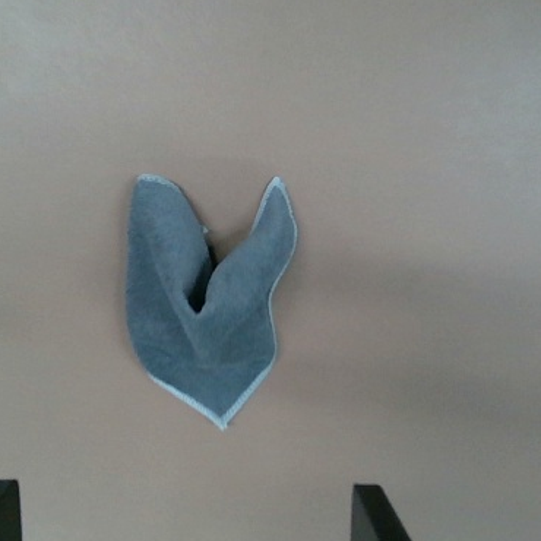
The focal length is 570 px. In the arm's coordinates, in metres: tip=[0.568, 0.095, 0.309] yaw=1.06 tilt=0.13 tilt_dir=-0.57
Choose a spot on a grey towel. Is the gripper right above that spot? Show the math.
Grey towel: pixel (201, 319)
Spot straight below the gripper: (212, 289)
Error right in the picture: about -0.007 m
Error up in the picture: about -0.016 m
Picture right, in the arm's axes = (cos(yaw), sin(yaw)) = (cos(1.06), sin(1.06)) = (0.489, 0.872)
Picture up, in the arm's axes = (-sin(yaw), cos(yaw)) = (-0.872, 0.489)
Move = error right * picture right + error up * picture up = -0.007 * (0.489, 0.872) + (-0.016) * (-0.872, 0.489) = (0.011, -0.014) m
New position = tip + move = (0.568, 0.095) + (0.011, -0.014) = (0.579, 0.081) m
Distance to move = sqrt(0.011^2 + (-0.014)^2) = 0.018 m
Lined up (within 0.02 m)? 0.018 < 0.02, so yes
